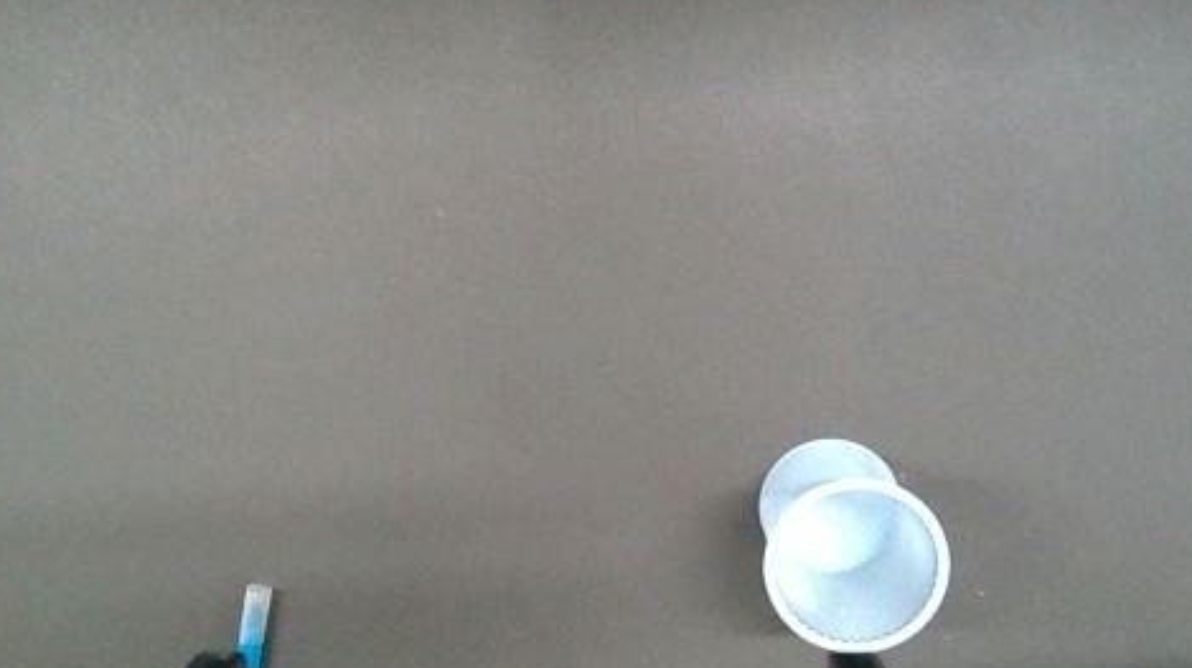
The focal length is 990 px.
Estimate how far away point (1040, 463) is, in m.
0.570
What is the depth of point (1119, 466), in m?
0.567
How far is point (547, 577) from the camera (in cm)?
59.8
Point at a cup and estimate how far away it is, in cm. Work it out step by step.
Location: (857, 554)
Edges: (769, 473), (919, 631)
Apparent size = sqrt((919 - 769)**2 + (631 - 473)**2) = 218 px
Real size ~ 12.1 cm
Depth = focal length * real size / apparent size = 990 * 12.1 / 218 = 54.9 cm
